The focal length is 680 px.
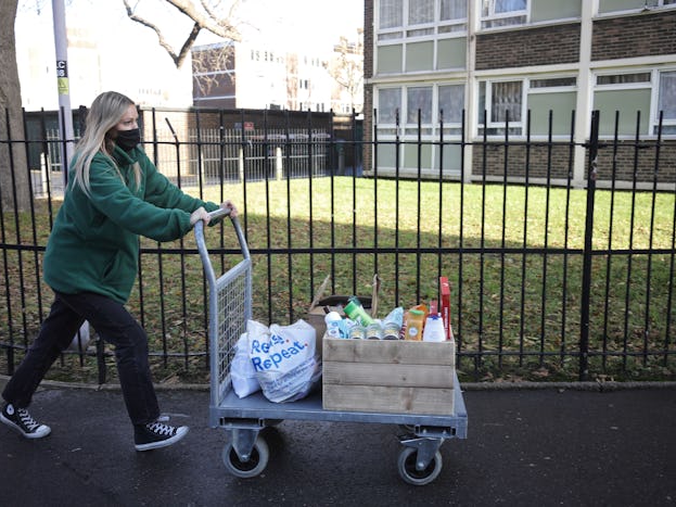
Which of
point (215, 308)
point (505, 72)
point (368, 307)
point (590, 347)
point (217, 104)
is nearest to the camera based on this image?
point (215, 308)

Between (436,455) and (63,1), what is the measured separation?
555 cm

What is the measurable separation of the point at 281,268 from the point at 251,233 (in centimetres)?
254

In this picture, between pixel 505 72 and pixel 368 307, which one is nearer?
pixel 368 307

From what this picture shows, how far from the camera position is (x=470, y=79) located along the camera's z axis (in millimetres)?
20524

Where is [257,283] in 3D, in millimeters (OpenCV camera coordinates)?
(-931, 352, 7841)

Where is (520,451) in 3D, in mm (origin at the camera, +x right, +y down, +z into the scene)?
(1028, 1115, 3846)

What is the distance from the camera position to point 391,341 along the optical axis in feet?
10.7

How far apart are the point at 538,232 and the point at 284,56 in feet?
223

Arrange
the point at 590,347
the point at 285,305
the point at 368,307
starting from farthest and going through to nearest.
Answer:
the point at 285,305
the point at 590,347
the point at 368,307

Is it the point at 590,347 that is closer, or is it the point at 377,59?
the point at 590,347

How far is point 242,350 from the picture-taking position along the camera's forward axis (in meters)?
3.47

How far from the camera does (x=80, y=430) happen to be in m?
4.11

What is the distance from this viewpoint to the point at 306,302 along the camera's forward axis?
712 centimetres

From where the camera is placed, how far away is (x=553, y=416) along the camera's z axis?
14.2 ft

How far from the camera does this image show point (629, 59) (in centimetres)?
1743

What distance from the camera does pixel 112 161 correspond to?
11.3 ft

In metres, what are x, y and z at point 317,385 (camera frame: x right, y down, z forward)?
(-0.11, 0.69, 3.51)

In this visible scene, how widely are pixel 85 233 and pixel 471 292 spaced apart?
4.83 meters

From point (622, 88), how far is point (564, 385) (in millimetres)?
15144

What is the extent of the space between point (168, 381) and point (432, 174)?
1755 centimetres

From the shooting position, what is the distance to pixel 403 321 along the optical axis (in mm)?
3500

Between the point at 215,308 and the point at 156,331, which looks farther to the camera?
the point at 156,331
